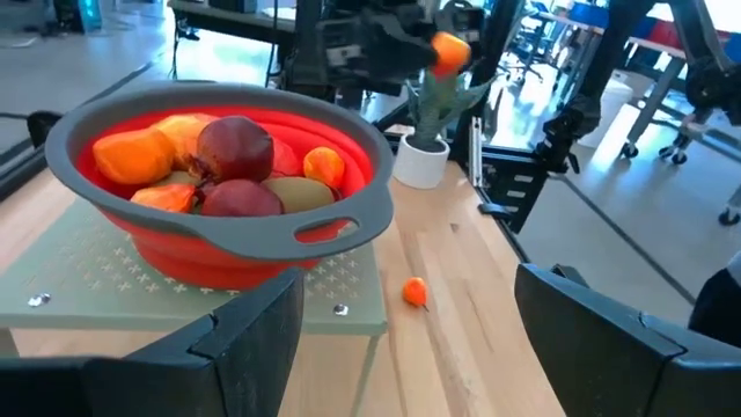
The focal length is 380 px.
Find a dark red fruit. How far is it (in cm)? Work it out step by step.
Position in the image: (237, 198)
Edges: (206, 198), (277, 198)
Size in pixels = 277 − 206 = 71 px
Actual size ≈ 3.7 cm
Depth = focal length × actual size ÷ size in pixels = 380 × 3.7 ÷ 71 = 19.8 cm
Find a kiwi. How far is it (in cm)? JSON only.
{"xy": [305, 195], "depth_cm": 25.7}
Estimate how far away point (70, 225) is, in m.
0.259
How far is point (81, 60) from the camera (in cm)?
335.0
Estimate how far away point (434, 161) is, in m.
0.691
